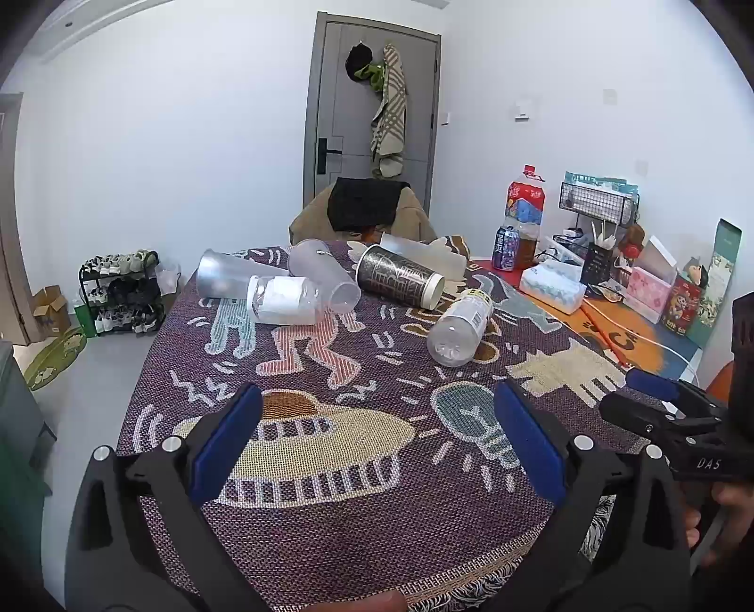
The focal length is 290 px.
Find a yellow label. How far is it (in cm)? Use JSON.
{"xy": [479, 294], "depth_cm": 40.7}
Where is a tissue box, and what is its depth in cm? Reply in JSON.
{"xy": [553, 283], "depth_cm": 53.9}
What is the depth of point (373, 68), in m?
1.377
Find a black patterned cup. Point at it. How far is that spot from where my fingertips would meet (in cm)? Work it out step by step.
Where the fingertips would meet: at (376, 378), depth ≈ 13.1 cm
Black patterned cup: at (398, 283), depth ≈ 47.1 cm
Forward = object depth − fingertip depth = 47.1 − 13.1 = 34.0 cm
Right of the fingertips ≈ 3.6 cm
Down from the fingertips ≈ -6.7 cm
Straight-line distance = √(forward² + right² + down²) = √(34.0² + 3.6² + (-6.7)²) = 34.8 cm
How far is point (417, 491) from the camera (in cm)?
20.1
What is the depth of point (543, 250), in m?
0.868
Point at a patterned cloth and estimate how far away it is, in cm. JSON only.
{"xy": [377, 470], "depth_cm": 22.0}
